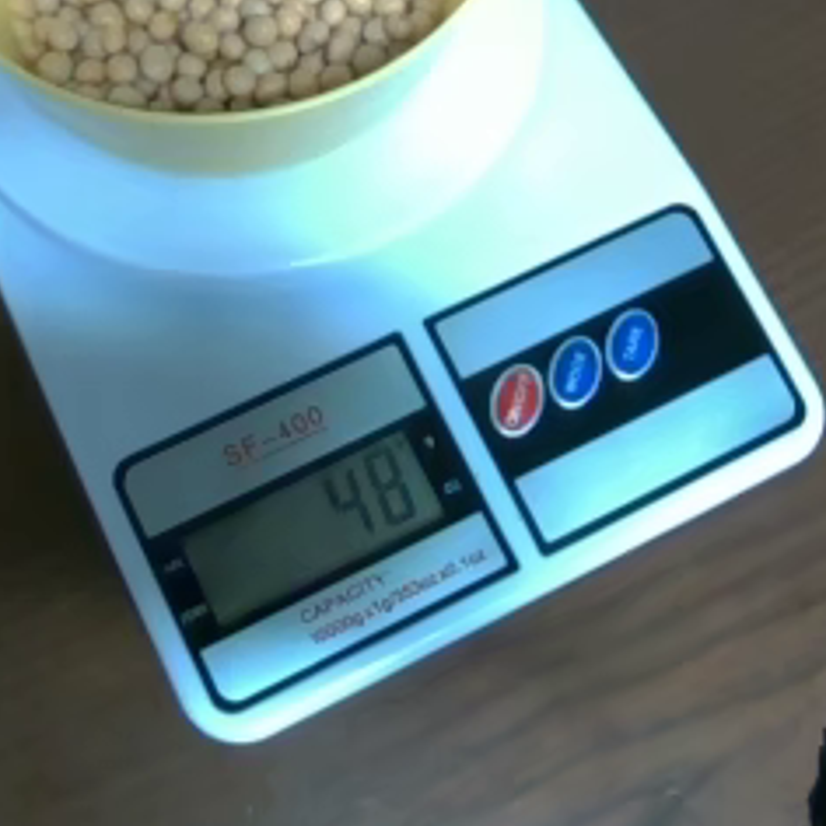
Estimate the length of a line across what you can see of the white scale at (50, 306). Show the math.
True size ≈ 15.1 cm
Edge pixels: (45, 397), (643, 99)
Apparent size = √((643 - 45)² + (397 - 99)²) = 668 px
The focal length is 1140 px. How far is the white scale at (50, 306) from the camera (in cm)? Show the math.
Depth = focal length × true size / apparent size = 1140 × 15.1 / 668 = 25.8 cm
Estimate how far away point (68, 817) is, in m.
0.23
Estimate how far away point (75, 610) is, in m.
0.24
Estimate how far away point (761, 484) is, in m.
0.26
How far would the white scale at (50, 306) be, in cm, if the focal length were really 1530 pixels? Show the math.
Depth = focal length × true size / apparent size = 1530 × 15.1 / 668 = 34.6 cm
